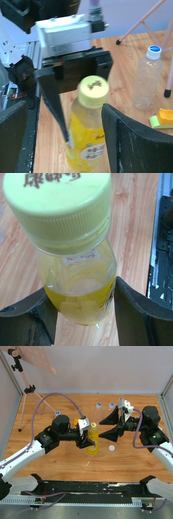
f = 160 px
Question: How far would I have to move to get from the slim yellow plastic bottle at x=84, y=146 to the ribbed pale-yellow plastic screw cap at x=93, y=90 in a straight line?
A: 6.5in
B: 3.6in
Answer: B

Question: Say which is nearer to the lens: the slim yellow plastic bottle at x=84, y=146 or the ribbed pale-yellow plastic screw cap at x=93, y=90.
A: the slim yellow plastic bottle
B: the ribbed pale-yellow plastic screw cap
Answer: B

Question: Measure how far pixel x=71, y=38 and pixel x=14, y=69 are from each other.
A: 9.4in
B: 16.1in
Answer: B

Question: Could you estimate how far pixel x=90, y=29 is from the camera?
A: 2.9in
B: 5.8in
Answer: B

Question: the depth at pixel x=118, y=150?
A: 3.8in
B: 1.8in
Answer: A

Question: Does pixel x=119, y=150 sit beyond the 2in mark from the camera?
A: No
B: Yes
Answer: B

Question: What's the distance to pixel x=109, y=40 from the camera position?
A: 65.6in
B: 31.0in
Answer: B

Question: How far back from the lens is pixel x=71, y=38?
A: 5.7in
B: 3.5in
Answer: A

